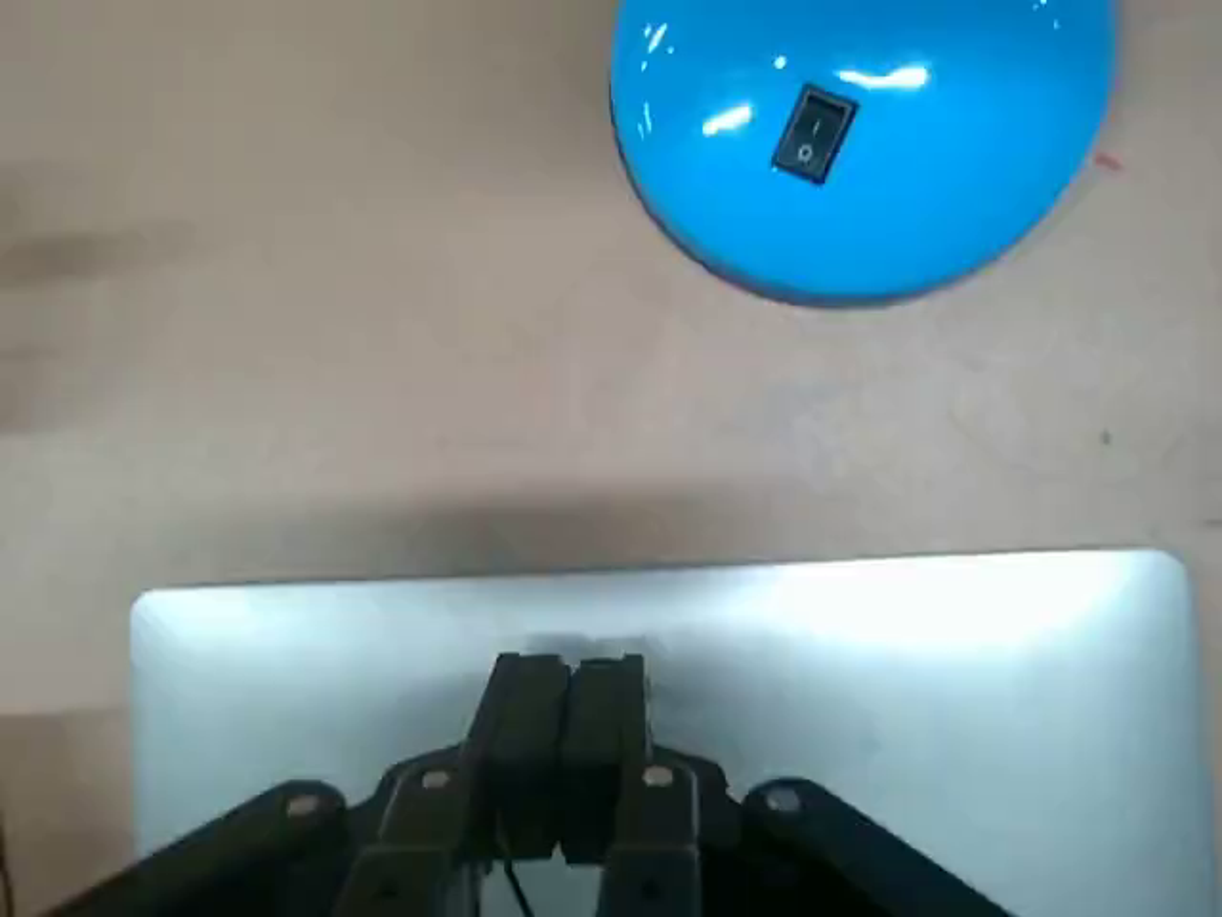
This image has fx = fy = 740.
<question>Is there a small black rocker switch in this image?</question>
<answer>Yes.</answer>
